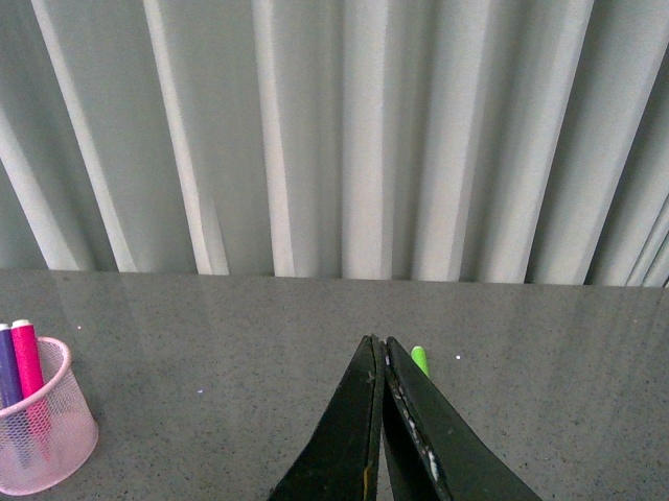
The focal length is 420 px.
Operator: Where along the depth axis is the surface at <235, 216>, counting from the camera (centimeters)?
Robot: 63.5
Operator: Where along the depth axis is the surface at <70, 231>, counting from the camera (centimeters)?
Robot: 66.4
Operator: Where along the depth axis is the surface at <502, 163>, counting from the camera (centimeters)?
Robot: 57.3
Operator: Where along the depth axis is the surface at <606, 158>, counting from the camera (centimeters)?
Robot: 52.4
Operator: Where along the depth axis is the surface at <4, 228>, counting from the camera (centimeters)?
Robot: 68.2
Operator: Where along the depth axis is the surface at <152, 237>, counting from the camera (centimeters)?
Robot: 66.6
Operator: Can you estimate how far the surface at <502, 163> is from the surface at <41, 309> (centimeters)?
Robot: 67.8
Operator: Need depth of the surface at <41, 309> from the camera. Answer in centimeters.
Robot: 58.3
